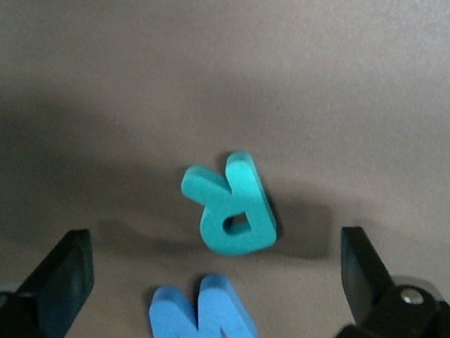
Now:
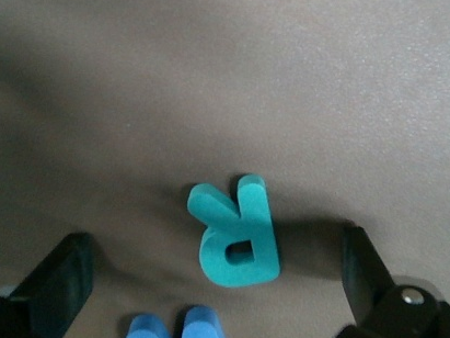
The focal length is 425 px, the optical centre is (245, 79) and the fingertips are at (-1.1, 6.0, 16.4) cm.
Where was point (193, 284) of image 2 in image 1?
[202, 254]
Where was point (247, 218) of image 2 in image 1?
[238, 194]
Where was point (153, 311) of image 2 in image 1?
[171, 282]
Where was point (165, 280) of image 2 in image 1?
[176, 254]
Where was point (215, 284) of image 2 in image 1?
[219, 255]
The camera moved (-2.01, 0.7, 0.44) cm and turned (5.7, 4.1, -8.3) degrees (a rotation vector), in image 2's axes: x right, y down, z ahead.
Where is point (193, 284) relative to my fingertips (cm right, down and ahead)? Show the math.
In image 1: (202, 254)
Lens distortion: small
With the camera's turn undone = (202, 254) rotated by (-5.7, -4.1, 8.3) degrees = (139, 297)
Disparity in x = 139 - 193 = -54 px
Pixels from centre = 139 - 245 = -106 px
Depth = (focal length × move right - pixels from centre × move ahead) / disparity = (425 × (-2.01) - (-106) × 0.44) / (-54) = (-854.25 - (-46.64)) / (-54) = -807.61 / (-54) = 15.0 cm
Right of the camera = (x - centre x) × depth / focal length = (193 - 245) × 15.0 / 425 = -1.8 cm
Down from the camera = (y - centre y) × depth / focal length = (284 - 79) × 15.0 / 425 = 7.2 cm
From the fingertips = (right, down, depth) - fingertips = (-1.8, 7.2, 15.0) - (-1.1, 6.0, 16.4) = (-0.7, 1.2, -1.4) cm
Is that point where the fingertips would close? maybe
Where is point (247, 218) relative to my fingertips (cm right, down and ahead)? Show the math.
In image 1: (238, 194)
Lens distortion: small
With the camera's turn undone = (238, 194) rotated by (-5.7, -4.1, 8.3) degrees = (187, 237)
Disparity in x = 187 - 247 = -60 px
Pixels from centre = 187 - 245 = -58 px
Depth = (focal length × move right - pixels from centre × move ahead) / disparity = (425 × (-2.01) - (-58) × 0.44) / (-60) = (-854.25 - (-25.52)) / (-60) = -828.73 / (-60) = 13.8 cm
Right of the camera = (x - centre x) × depth / focal length = (247 - 245) × 13.8 / 425 = 0.1 cm
Down from the camera = (y - centre y) × depth / focal length = (218 - 79) × 13.8 / 425 = 4.5 cm
From the fingertips = (right, down, depth) - fingertips = (0.1, 4.5, 13.8) - (-1.1, 6.0, 16.4) = (1.2, -1.5, -2.6) cm
Is that point where the fingertips would close? maybe
